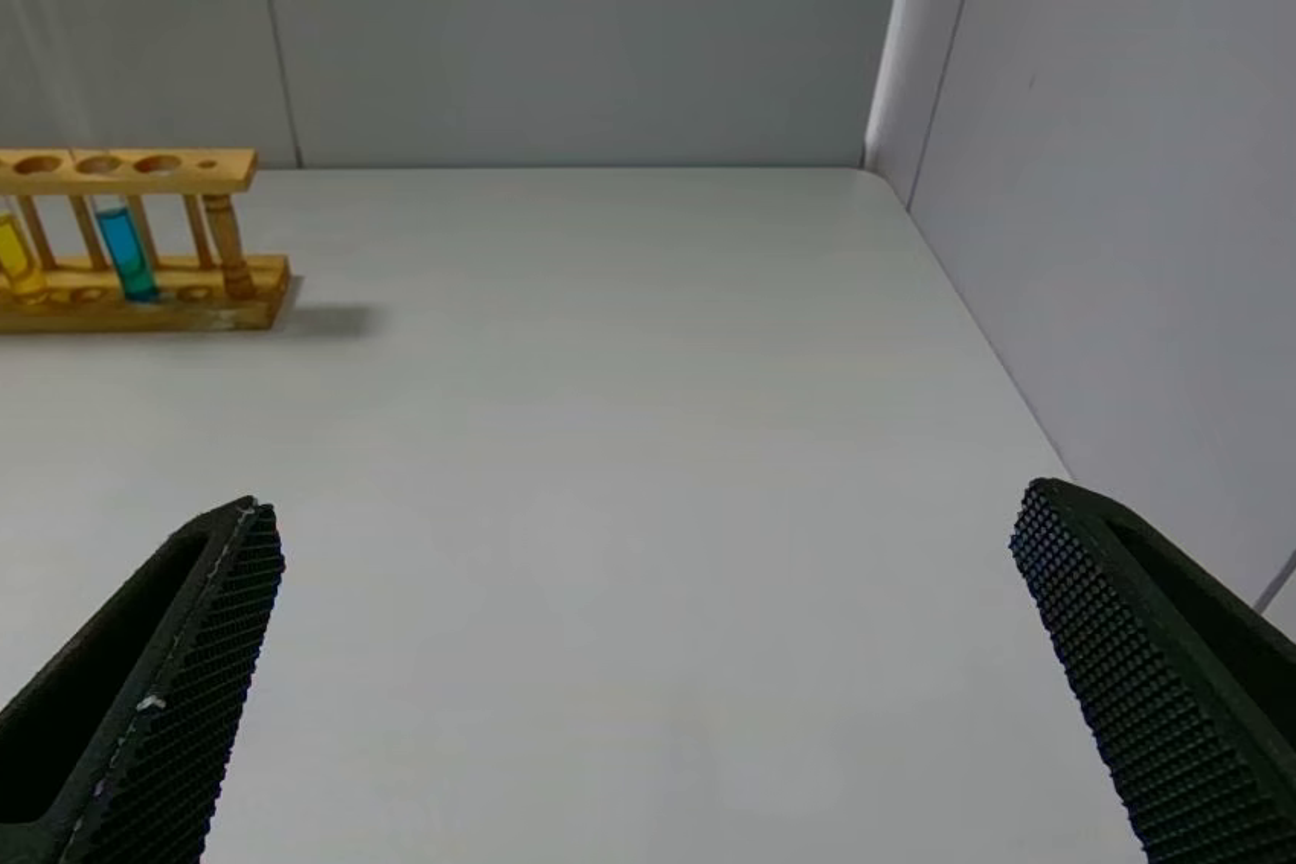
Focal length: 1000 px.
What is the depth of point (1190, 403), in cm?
41.8
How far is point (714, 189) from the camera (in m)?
0.771
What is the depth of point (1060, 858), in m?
0.319
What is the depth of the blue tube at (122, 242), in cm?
52.6
